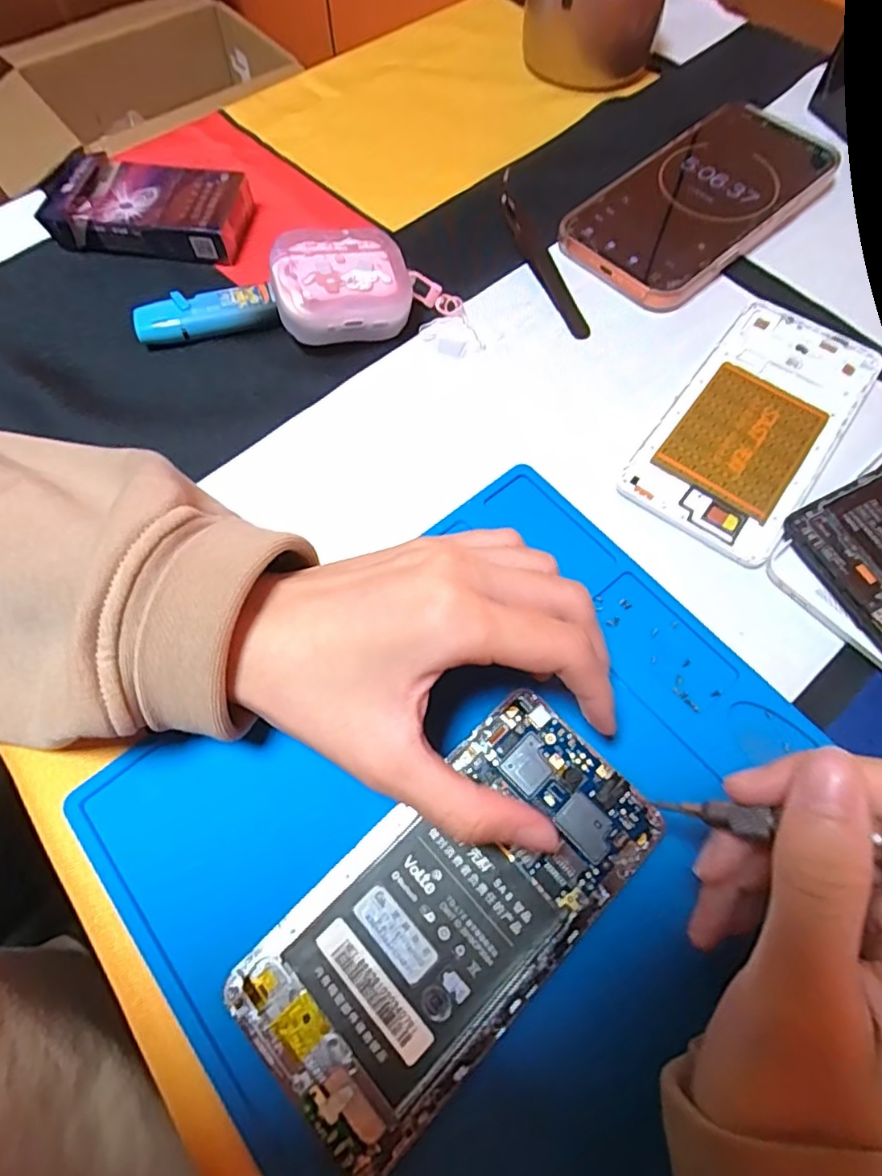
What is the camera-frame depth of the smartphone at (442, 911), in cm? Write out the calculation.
Edge pixels: (607, 761), (289, 1097)
Actual size parallel to the image plane ≈ 15.2 cm
Size in the image = √((607 - 289)² + (1097 - 761)²) = 463 px
Focal length ≈ 600 px
Distance = focal length · actual size / size in the image = 600 · 15.2 / 463 = 19.7 cm
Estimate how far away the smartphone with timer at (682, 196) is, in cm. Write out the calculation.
Edge pixels: (600, 279), (792, 128)
Actual size parallel to the image plane ≈ 13.8 cm
Size in the image = √((792 - 600)² + (279 - 128)²) = 244 px
Distance = focal length · actual size / size in the image = 600 · 13.8 / 244 = 33.9 cm
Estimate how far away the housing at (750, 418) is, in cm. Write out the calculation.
Edge pixels: (812, 322), (686, 532)
Actual size parallel to the image plane ≈ 11.5 cm
Size in the image = √((812 - 686)² + (532 - 322)²) = 245 px
Distance = focal length · actual size / size in the image = 600 · 11.5 / 245 = 28.2 cm
